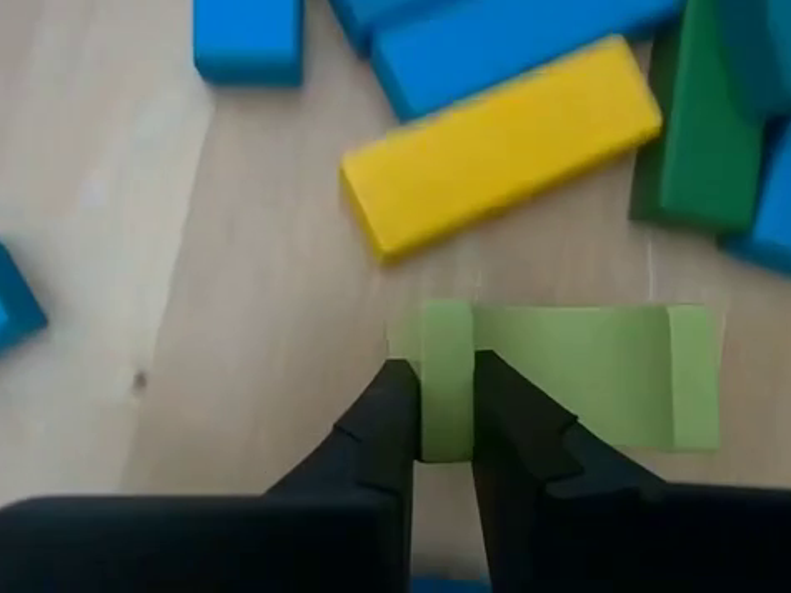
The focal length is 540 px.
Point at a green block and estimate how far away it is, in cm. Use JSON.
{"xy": [700, 162], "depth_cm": 12.7}
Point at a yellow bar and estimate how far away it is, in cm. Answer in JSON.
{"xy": [475, 159], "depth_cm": 12.3}
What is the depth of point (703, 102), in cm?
12.8
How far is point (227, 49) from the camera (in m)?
0.120
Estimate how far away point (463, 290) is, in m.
0.134
